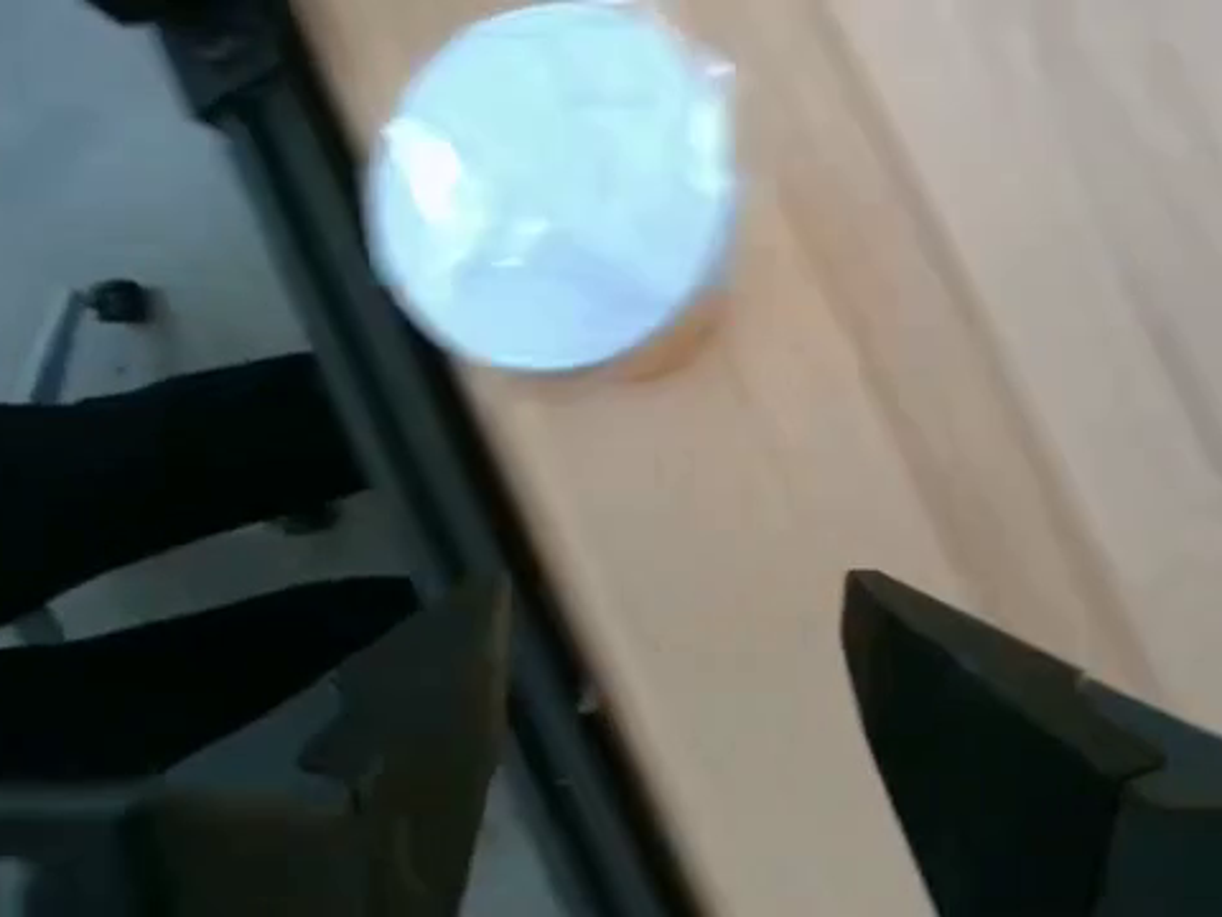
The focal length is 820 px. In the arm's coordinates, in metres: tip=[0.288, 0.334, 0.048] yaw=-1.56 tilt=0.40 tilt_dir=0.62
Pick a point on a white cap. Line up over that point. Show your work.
White cap: pixel (553, 189)
Where the gripper would land: (728, 548)
Gap right in the picture: about -0.013 m
Gap up in the picture: about 0.050 m
Picture right, in the arm's axes = (cos(yaw), sin(yaw)) = (cos(-1.56), sin(-1.56)) = (0.011, -1.000)
Picture up, in the arm's axes = (-sin(yaw), cos(yaw)) = (1.000, 0.011)
Move = gap right * picture right + gap up * picture up = -0.013 * (0.011, -1.000) + 0.050 * (1.000, 0.011) = (0.050, 0.014) m
Target = tip + move = (0.288, 0.334) + (0.050, 0.014) = (0.338, 0.348) m
Distance to move = sqrt(0.050^2 + 0.014^2) = 0.052 m
Already lined up (within 0.02 m)? 0.052 >= 0.02, so no
